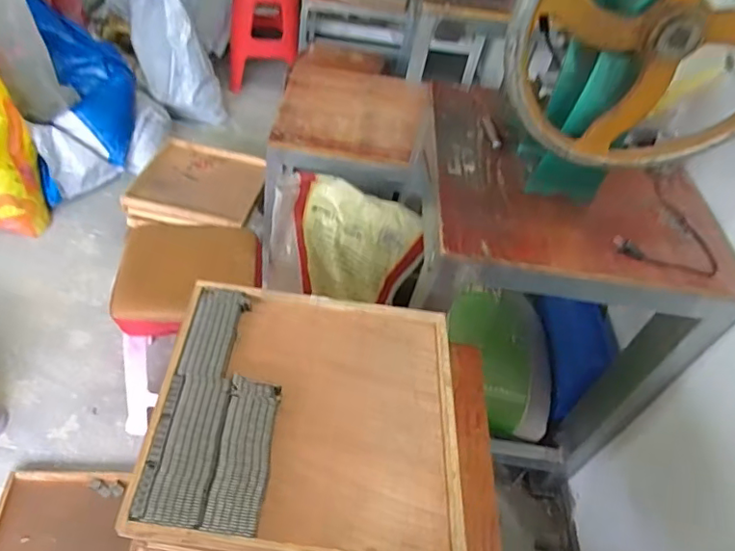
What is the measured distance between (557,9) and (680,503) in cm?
84.3

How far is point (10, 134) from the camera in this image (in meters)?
1.67

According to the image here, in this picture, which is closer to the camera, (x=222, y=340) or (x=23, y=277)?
(x=222, y=340)

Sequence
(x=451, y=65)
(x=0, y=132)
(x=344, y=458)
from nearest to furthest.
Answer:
(x=344, y=458) → (x=0, y=132) → (x=451, y=65)

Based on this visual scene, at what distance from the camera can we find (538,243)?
3.210 feet

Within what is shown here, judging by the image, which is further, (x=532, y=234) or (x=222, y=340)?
(x=532, y=234)

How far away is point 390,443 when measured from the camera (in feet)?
2.39

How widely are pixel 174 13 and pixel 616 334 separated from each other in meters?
2.04

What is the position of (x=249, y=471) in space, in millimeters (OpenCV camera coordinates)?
(-146, 242, 640)

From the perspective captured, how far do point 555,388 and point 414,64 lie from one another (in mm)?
1108

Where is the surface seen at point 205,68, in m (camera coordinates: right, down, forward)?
(-0.724, -0.908, 2.450)

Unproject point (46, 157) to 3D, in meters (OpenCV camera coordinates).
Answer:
(-1.121, -0.413, 1.833)

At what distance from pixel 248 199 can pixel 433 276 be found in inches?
38.33

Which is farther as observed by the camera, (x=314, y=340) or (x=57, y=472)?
(x=57, y=472)

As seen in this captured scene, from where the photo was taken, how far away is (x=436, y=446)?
730mm

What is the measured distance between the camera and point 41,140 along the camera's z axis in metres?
1.82

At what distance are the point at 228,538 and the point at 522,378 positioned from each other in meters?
0.96

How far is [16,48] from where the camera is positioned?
1680mm

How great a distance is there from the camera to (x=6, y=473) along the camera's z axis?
1.19 meters

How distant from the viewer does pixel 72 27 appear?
200.8 centimetres

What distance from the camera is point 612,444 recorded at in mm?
1231

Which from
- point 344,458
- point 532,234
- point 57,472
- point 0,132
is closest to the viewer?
point 344,458

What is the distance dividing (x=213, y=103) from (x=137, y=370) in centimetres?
165.4
